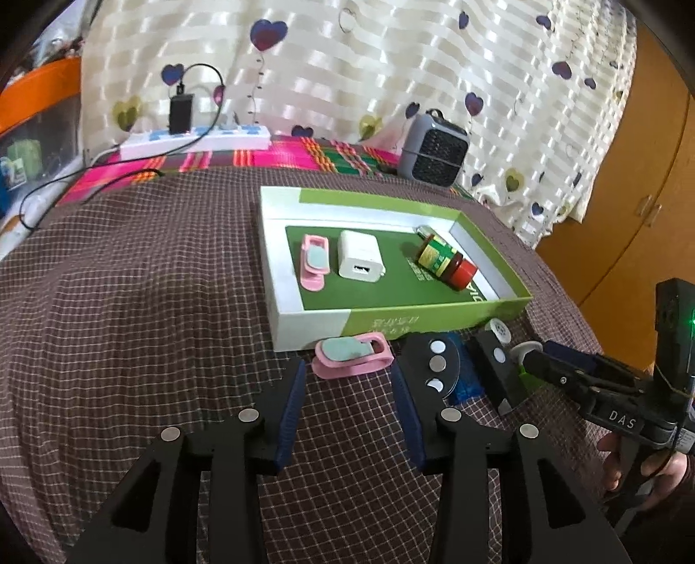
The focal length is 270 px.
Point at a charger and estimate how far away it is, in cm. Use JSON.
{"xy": [361, 259], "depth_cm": 19.8}
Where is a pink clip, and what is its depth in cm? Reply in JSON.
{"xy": [353, 357], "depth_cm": 14.3}
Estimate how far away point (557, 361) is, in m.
0.140
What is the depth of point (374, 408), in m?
0.145
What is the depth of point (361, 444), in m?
0.128
